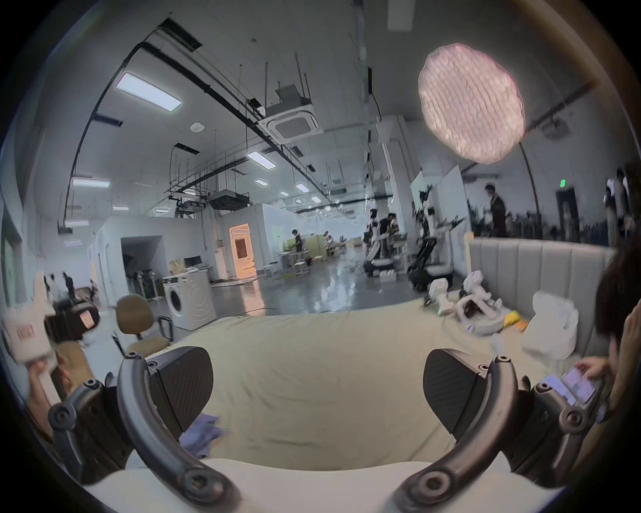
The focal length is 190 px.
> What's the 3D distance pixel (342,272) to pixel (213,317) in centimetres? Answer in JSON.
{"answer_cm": 365}
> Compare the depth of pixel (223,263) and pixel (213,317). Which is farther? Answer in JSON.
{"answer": "pixel (223,263)"}
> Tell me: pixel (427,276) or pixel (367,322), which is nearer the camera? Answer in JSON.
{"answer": "pixel (367,322)"}
